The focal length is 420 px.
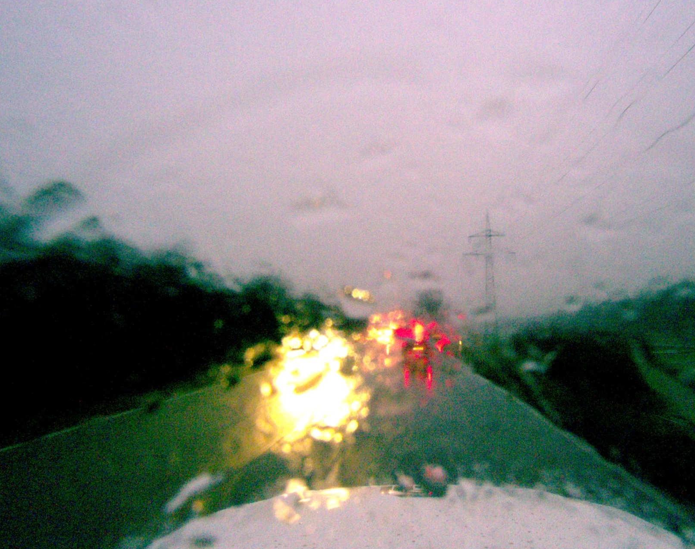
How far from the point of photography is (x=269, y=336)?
31.3 metres

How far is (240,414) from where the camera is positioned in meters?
7.86

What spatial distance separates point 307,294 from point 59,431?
4402 cm

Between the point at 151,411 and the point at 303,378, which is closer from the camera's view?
the point at 151,411

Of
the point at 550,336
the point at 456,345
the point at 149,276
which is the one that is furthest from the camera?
the point at 456,345

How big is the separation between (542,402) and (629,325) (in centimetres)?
649

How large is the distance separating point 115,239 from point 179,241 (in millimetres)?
4660

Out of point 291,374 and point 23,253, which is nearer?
point 23,253

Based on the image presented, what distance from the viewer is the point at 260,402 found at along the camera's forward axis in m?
9.07

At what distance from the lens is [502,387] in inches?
394

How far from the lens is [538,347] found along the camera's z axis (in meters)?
16.9

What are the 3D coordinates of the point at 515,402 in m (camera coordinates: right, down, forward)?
(3.53, 2.64, 8.16)

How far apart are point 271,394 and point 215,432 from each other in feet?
11.6

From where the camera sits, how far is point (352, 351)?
16968 millimetres

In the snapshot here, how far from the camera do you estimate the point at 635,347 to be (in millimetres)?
11130

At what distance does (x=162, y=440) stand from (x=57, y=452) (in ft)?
3.87

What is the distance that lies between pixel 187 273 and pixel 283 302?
14.4 metres

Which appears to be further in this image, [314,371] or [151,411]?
[314,371]

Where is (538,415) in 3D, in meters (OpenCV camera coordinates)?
(3.28, 2.38, 6.56)

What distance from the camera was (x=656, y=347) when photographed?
11045 mm

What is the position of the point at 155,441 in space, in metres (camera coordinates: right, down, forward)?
(-2.67, 2.35, 6.11)

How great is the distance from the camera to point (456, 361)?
23.7 meters

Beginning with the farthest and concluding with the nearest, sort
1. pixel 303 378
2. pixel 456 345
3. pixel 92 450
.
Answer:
pixel 456 345 → pixel 303 378 → pixel 92 450
